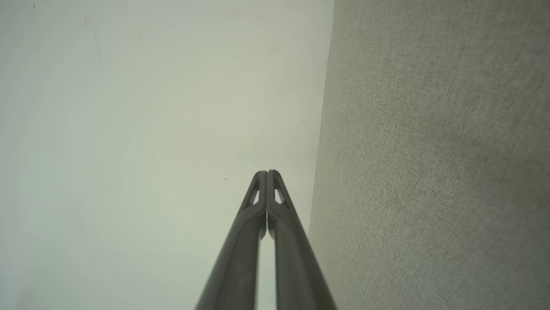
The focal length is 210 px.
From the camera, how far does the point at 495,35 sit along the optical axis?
0.351 feet
